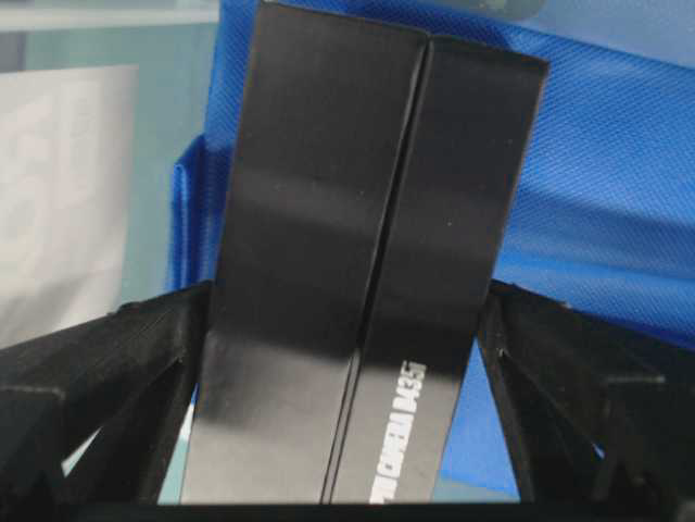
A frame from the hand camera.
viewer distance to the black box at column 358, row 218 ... 13.0 centimetres
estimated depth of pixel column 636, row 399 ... 8.7 centimetres
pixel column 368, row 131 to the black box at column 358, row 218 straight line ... 1.6 centimetres
